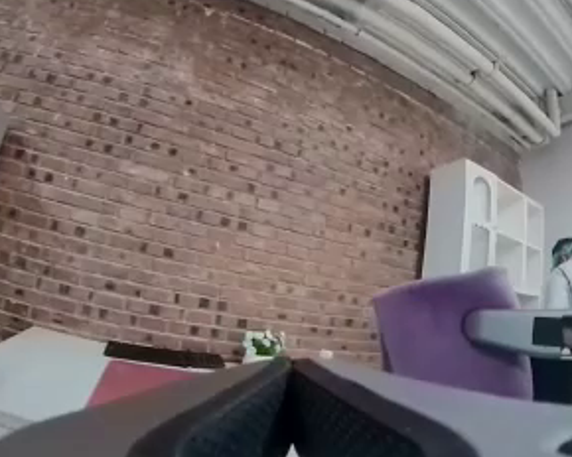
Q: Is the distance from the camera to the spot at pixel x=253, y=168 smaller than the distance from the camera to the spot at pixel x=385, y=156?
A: Yes.
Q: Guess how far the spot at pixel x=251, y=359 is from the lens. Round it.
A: 1.1 metres.
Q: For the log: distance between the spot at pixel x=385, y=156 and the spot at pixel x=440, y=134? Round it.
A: 0.6 metres.
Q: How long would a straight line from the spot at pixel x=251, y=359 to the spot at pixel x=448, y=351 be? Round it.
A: 1.0 metres.
